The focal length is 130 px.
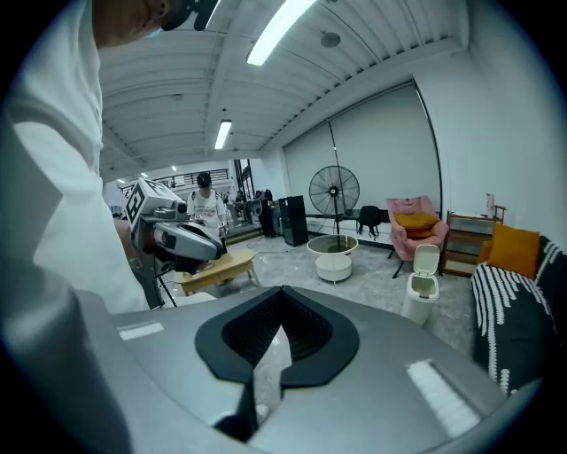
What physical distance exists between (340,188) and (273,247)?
1.86 meters

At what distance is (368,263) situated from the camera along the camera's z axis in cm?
165.7

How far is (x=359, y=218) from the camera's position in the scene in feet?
7.26

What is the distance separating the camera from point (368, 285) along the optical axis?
4.138 ft

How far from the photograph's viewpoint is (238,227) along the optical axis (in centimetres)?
454.8

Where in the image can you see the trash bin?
[419,289]

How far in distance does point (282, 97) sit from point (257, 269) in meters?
3.07

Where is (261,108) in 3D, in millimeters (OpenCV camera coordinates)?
(-430, -2221, 2152)

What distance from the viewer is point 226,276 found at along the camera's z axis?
140.9cm

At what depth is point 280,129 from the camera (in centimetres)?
318.0

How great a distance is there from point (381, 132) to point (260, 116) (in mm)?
2356

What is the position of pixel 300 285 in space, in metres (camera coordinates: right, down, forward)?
(0.209, 0.775, 1.550)

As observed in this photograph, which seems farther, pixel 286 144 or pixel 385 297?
pixel 286 144

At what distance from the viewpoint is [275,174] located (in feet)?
13.14

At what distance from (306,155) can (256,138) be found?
152.1 cm

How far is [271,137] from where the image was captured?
11.664 feet

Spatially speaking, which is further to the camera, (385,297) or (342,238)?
(342,238)

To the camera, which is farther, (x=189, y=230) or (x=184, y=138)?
(x=184, y=138)
